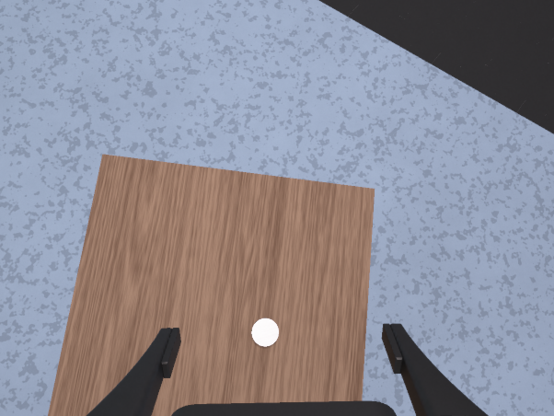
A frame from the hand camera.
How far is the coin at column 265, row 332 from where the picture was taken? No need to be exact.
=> About 31 cm from the camera.
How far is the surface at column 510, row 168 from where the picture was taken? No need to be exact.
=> About 35 cm from the camera.
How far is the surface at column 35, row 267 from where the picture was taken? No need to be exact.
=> About 31 cm from the camera.
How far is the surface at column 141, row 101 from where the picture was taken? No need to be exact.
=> About 34 cm from the camera.
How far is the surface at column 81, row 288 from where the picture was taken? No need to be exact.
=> About 31 cm from the camera.
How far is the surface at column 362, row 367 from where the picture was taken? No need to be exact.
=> About 31 cm from the camera.
